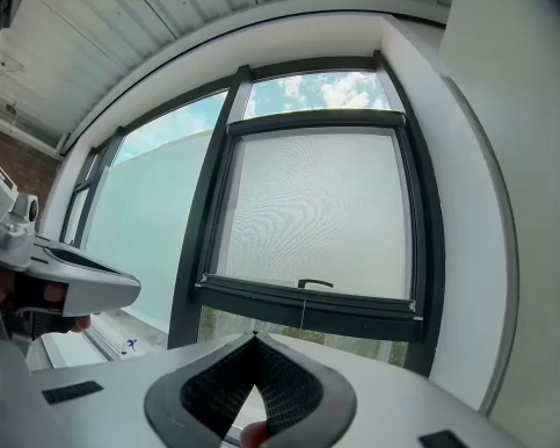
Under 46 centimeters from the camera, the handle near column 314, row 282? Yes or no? no
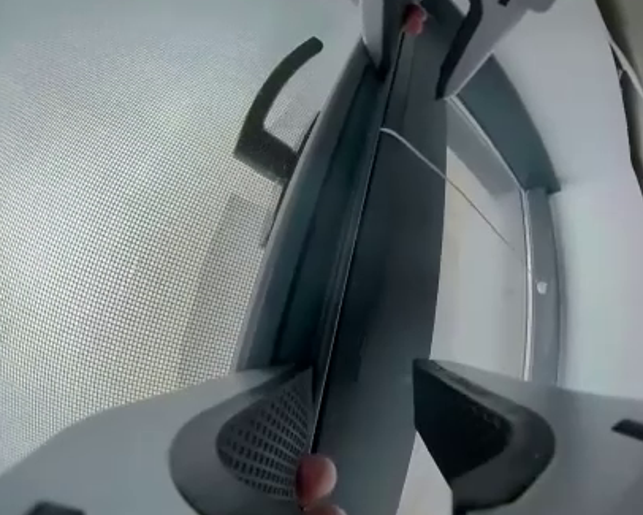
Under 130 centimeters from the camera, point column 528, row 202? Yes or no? yes
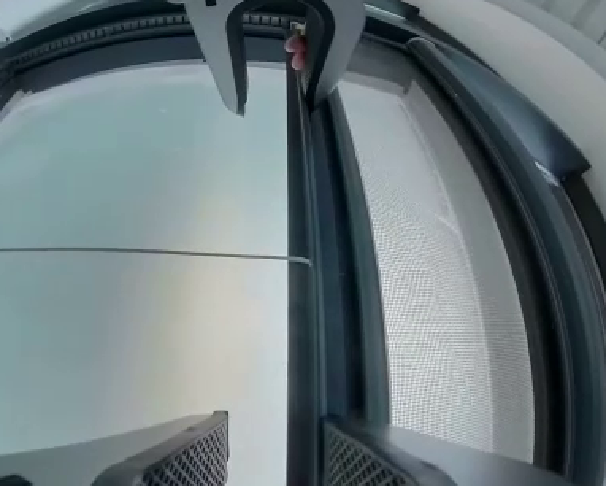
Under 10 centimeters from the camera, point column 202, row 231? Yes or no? no
